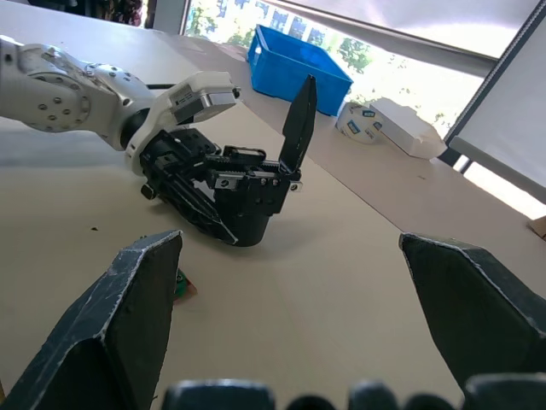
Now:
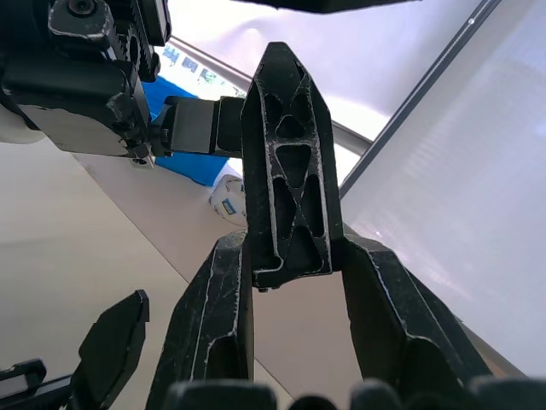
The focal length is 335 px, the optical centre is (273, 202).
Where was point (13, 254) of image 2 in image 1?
[220, 144]
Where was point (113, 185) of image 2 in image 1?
[264, 114]
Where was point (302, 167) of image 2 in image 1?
moved
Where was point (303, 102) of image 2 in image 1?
moved
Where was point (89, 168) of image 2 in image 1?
[246, 104]
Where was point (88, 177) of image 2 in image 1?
[247, 109]
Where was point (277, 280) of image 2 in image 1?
moved
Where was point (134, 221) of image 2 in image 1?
hidden
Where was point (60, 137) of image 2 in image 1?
moved
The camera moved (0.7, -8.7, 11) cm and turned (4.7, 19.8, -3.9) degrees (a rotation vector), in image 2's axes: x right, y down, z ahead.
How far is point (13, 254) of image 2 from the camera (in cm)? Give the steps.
Same point in image 1: (220, 144)
Lens distortion: small
Corrected for the turn = (220, 144) rotated by (-4.7, -19.8, 3.9) degrees = (94, 159)
Shift in y = 159 − 254 = -95 px
Pixels from centre = 159 − 202 = -43 px
Depth = (focal length × move down − pixels from centre × move ahead) ÷ shift = (335 × (-8.7) − (-43) × 11) ÷ (-95) = (-2914.5 − (-473)) ÷ (-95) = -2441.5 ÷ (-95) = 25.7 cm
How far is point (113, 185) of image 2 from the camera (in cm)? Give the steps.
Same point in image 1: (264, 114)
Lens distortion: small
Corrected for the turn = (264, 114) rotated by (-4.7, -19.8, 3.9) degrees = (149, 134)
Shift in y = 134 − 185 = -51 px
Pixels from centre = 134 − 202 = -68 px
Depth = (focal length × move down − pixels from centre × move ahead) ÷ shift = (335 × (-8.7) − (-68) × 11) ÷ (-51) = (-2914.5 − (-748)) ÷ (-51) = -2166.5 ÷ (-51) = 42.5 cm
